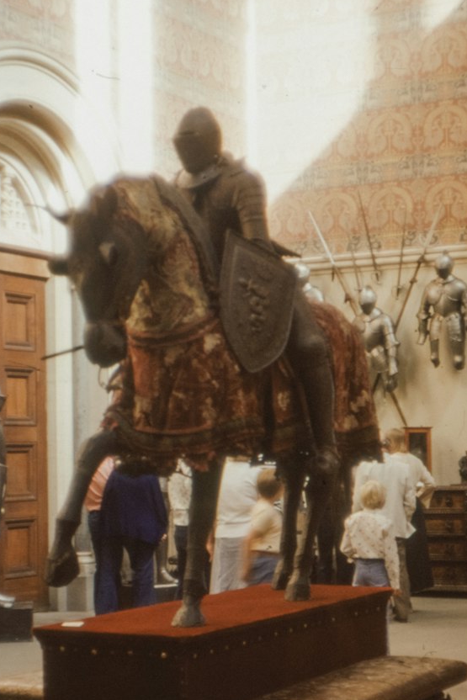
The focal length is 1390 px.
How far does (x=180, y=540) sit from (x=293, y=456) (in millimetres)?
4303

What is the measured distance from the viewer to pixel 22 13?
41.6 feet

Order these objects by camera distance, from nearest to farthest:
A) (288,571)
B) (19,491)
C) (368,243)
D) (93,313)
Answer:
1. (93,313)
2. (288,571)
3. (19,491)
4. (368,243)

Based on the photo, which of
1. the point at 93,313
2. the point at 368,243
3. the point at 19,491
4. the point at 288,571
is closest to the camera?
the point at 93,313

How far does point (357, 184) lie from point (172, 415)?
10668 mm

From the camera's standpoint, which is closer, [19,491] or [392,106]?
[19,491]

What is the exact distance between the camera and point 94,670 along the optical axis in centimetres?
516

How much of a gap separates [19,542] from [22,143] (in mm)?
3790

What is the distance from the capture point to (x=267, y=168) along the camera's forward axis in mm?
16090

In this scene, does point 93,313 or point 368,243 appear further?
point 368,243

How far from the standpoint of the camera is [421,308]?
14761mm

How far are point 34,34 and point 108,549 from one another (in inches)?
223

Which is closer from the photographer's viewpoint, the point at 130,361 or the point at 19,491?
the point at 130,361

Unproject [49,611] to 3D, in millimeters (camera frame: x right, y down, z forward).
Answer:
(-1726, 2447, 12966)

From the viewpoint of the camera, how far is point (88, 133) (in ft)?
44.2

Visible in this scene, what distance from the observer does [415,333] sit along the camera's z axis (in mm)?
15061

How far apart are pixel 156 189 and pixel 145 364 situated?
0.66 metres

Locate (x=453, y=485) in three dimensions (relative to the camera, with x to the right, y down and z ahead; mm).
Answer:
(2269, 1396, 14404)

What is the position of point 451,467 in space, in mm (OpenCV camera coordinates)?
(2305, 1243, 14750)

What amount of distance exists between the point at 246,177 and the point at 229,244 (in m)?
0.34

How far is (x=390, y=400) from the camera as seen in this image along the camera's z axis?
15061mm

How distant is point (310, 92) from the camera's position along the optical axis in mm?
15916

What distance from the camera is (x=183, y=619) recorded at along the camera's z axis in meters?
5.20
